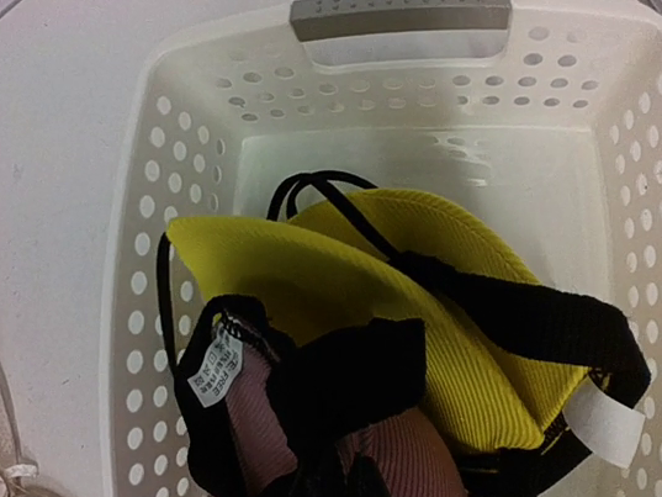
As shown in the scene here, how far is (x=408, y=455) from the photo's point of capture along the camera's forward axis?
84 millimetres

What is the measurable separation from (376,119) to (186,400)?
0.501 feet

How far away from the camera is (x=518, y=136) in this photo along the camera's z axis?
0.629 ft

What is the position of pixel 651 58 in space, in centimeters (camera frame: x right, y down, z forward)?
(11.9, -7.3, 11.6)

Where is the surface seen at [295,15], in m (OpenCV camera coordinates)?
(-0.013, -0.084, 0.138)

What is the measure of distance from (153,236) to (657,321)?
198mm

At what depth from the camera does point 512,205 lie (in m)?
0.19

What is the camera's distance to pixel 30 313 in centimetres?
25.1

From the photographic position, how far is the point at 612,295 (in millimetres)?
165

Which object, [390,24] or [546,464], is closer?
[546,464]

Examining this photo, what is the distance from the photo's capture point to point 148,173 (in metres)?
0.15

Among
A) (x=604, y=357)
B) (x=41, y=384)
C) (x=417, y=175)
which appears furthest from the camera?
(x=41, y=384)

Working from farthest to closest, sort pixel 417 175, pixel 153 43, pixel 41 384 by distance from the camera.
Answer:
pixel 153 43 → pixel 41 384 → pixel 417 175

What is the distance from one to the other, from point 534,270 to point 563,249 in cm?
1.8

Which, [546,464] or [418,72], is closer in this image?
[546,464]

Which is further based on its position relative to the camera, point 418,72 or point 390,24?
point 418,72

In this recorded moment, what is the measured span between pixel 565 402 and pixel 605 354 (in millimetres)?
17

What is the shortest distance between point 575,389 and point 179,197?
0.525 feet

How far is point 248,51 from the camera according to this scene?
0.15 metres

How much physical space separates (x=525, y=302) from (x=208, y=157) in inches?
6.18

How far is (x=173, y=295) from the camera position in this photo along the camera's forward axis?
0.543 ft

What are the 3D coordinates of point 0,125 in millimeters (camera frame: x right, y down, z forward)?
(-314, -120, 307)

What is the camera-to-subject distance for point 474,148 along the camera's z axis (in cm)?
19.6
